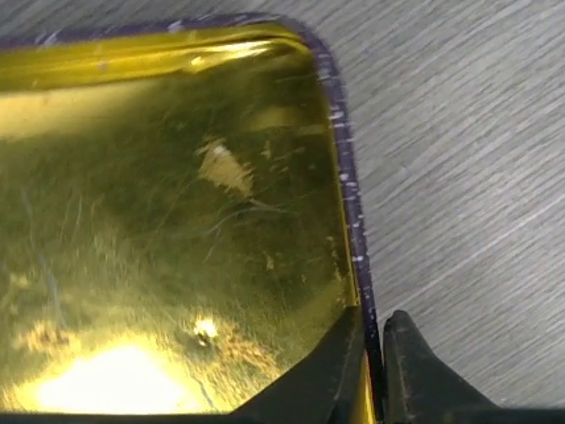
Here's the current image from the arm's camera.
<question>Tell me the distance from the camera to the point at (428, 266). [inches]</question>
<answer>6.9 inches</answer>
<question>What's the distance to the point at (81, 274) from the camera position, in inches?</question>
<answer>6.9 inches</answer>
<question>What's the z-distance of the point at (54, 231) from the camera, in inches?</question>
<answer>6.8 inches</answer>
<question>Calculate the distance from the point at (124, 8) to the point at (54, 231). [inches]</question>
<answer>2.5 inches</answer>
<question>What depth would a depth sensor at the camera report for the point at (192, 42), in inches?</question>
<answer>6.3 inches</answer>
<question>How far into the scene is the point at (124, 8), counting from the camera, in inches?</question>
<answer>6.5 inches</answer>
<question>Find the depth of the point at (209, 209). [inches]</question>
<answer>6.6 inches</answer>
